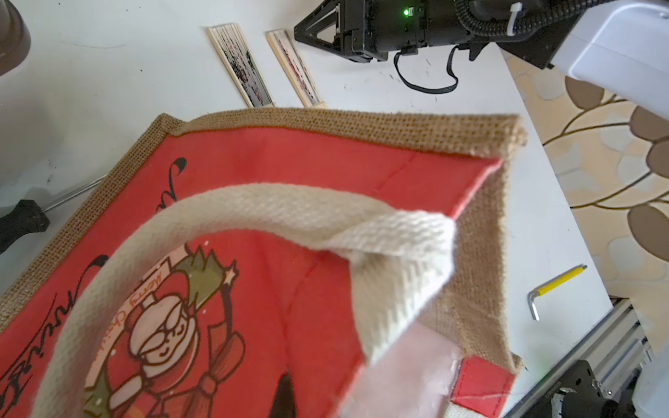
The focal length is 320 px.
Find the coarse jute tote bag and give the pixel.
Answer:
(473, 271)

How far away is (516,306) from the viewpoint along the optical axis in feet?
1.708

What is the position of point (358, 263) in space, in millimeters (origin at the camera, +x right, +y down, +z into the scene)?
(6, 14, 89)

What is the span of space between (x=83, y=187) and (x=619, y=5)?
1.492ft

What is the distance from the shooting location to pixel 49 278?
7.55 inches

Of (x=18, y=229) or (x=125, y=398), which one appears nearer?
(x=125, y=398)

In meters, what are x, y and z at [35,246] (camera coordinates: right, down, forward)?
(-0.254, 0.030, 0.249)

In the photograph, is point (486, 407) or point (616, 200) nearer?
point (486, 407)

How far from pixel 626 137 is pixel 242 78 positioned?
2.205 feet

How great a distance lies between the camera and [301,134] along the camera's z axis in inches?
5.53

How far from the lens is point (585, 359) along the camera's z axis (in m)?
0.564

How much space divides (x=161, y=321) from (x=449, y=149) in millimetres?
128

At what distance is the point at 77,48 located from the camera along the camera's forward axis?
0.304 metres

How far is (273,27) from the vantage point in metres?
0.431

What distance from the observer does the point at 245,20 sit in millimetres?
411

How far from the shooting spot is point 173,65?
34.9 cm

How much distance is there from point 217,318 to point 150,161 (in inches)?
5.70

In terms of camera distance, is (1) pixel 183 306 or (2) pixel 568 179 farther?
(2) pixel 568 179
